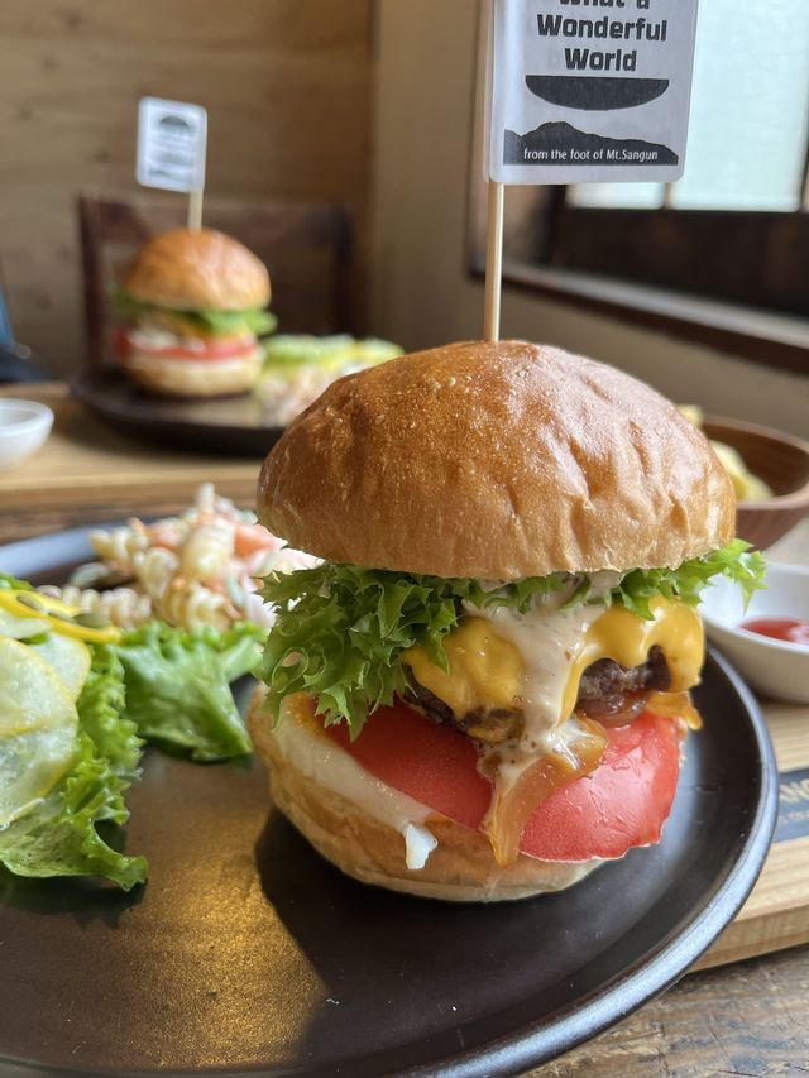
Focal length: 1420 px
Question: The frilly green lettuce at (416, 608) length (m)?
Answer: roughly 0.111 metres

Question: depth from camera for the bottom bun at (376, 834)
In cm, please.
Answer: roughly 31.3 centimetres

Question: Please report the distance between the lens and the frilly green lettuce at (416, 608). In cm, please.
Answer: roughly 30.9 centimetres

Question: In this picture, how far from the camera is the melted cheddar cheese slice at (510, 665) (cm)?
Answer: roughly 30.9 centimetres

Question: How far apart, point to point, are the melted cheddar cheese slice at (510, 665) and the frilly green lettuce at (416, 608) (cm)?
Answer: roughly 2.4 centimetres

